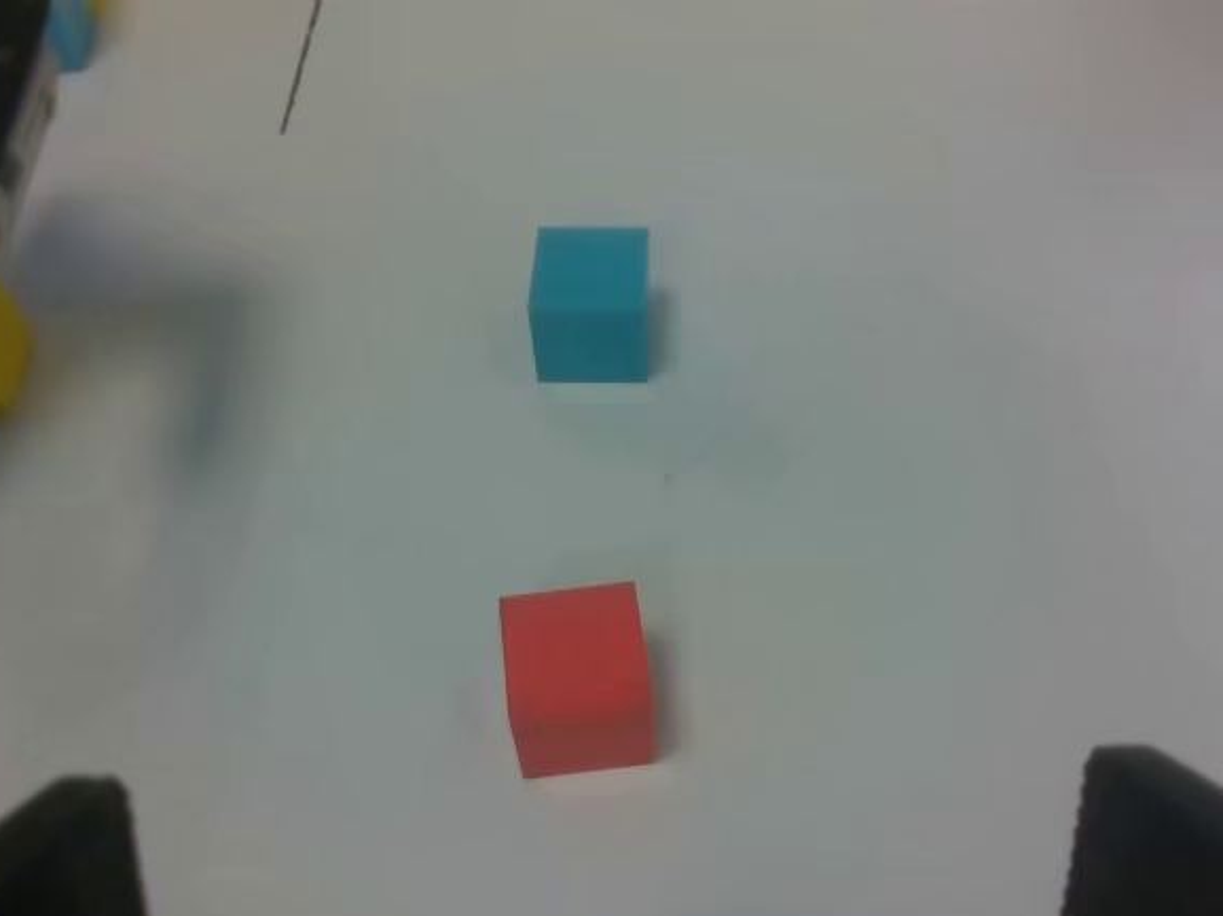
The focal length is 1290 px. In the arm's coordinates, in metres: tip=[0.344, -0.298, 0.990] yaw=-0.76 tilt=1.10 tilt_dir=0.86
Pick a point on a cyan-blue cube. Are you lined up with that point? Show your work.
Cyan-blue cube: pixel (589, 303)
Spot straight below the gripper: below the image
Offset right in the image: about 0.004 m
Offset up in the image: about 0.285 m
Image right, in the arm's axes = (cos(yaw), sin(yaw)) = (cos(-0.76), sin(-0.76)) = (0.725, -0.689)
Image up, in the arm's axes = (-sin(yaw), cos(yaw)) = (0.689, 0.725)
Move = offset right * image right + offset up * image up = 0.004 * (0.725, -0.689) + 0.285 * (0.689, 0.725) = (0.199, 0.204) m
Target = tip + move = (0.344, -0.298) + (0.199, 0.204) = (0.543, -0.094) m
Length of the move = sqrt(0.199^2 + 0.204^2) = 0.285 m
Lined up (within 0.02 m)? 0.285 >= 0.02, so no
